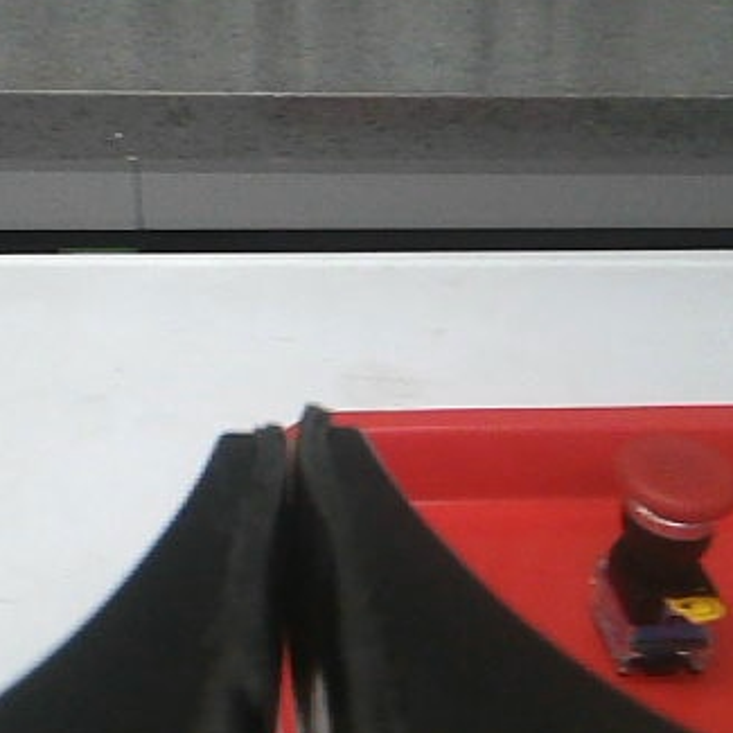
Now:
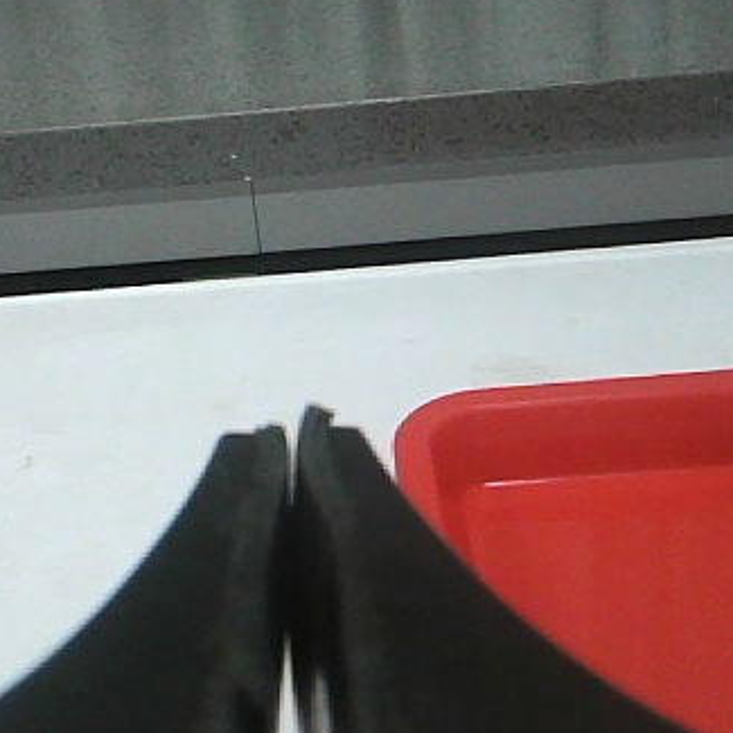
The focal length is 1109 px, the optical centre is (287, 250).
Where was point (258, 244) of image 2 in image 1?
[137, 220]
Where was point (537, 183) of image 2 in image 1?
[417, 186]
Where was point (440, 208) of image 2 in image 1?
[322, 202]
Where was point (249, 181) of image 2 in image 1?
[132, 160]
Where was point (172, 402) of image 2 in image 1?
[42, 391]
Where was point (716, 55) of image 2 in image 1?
[596, 77]
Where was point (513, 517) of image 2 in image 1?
hidden
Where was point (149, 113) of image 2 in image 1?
[35, 82]
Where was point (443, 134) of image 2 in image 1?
[331, 132]
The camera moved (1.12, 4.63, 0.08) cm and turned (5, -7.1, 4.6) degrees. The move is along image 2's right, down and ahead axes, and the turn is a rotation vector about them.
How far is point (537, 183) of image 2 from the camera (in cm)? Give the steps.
In image 1: (417, 186)
Lens distortion: small
Without the rotation = (417, 186) rotated by (-5, 7.1, -4.6) degrees = (557, 266)
Disparity in y = 266 - 183 = 83 px
Pixels from centre = 266 - 250 = 16 px
Depth = (focal length · move down - pixels from centre · move ahead) / disparity = (1109 · 4.63 - 16 · 0.08) / 83 = (5134.67 - 1.28) / 83 = 5133.39 / 83 = 61.8 cm
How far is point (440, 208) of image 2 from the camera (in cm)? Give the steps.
In image 1: (322, 202)
Lens distortion: small
Without the rotation = (322, 202) rotated by (-5, 7.1, -4.6) degrees = (461, 291)
Disparity in y = 291 - 208 = 83 px
Pixels from centre = 291 - 250 = 41 px
Depth = (focal length · move down - pixels from centre · move ahead) / disparity = (1109 · 4.63 - 41 · 0.08) / 83 = (5134.67 - 3.28) / 83 = 5131.39 / 83 = 61.8 cm
